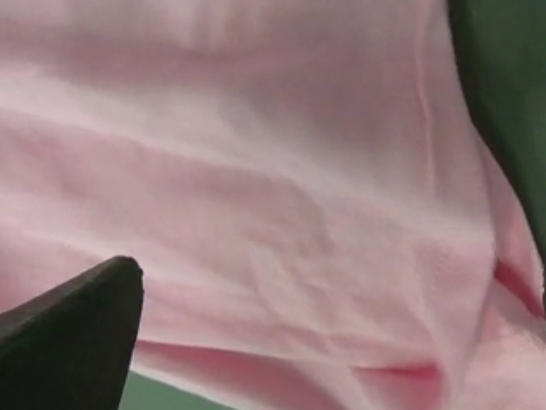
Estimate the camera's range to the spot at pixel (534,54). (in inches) It's roughly 7 inches from the lens.
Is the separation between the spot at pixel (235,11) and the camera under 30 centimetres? Yes.
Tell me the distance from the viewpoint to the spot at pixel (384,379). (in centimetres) Roughly 24 centimetres.
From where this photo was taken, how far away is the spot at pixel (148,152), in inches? I'd say 9 inches.
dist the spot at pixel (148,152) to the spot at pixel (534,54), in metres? That's roughly 0.12 metres.
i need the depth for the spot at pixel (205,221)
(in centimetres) The depth is 22 centimetres.
